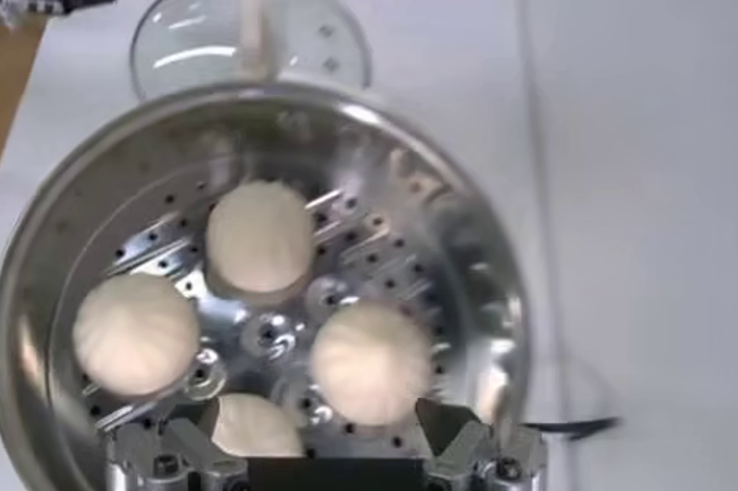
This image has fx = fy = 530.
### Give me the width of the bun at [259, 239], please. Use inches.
Around 2.8 inches.

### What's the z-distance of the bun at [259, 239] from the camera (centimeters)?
Around 33.6 centimeters.

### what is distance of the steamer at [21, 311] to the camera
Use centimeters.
Around 29.4 centimeters.

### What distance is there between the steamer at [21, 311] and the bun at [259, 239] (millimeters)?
Around 145 millimeters.

